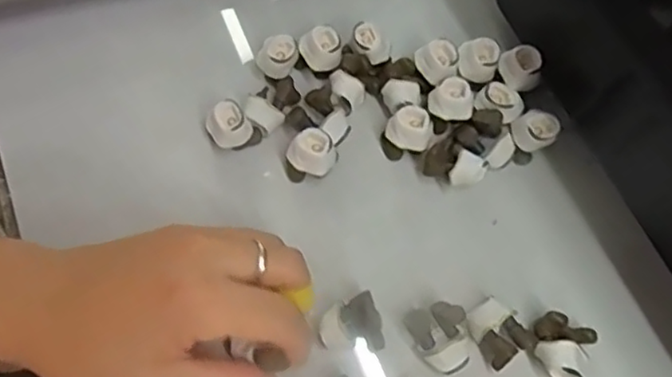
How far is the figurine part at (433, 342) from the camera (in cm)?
28.8
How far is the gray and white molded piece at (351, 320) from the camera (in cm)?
29.1
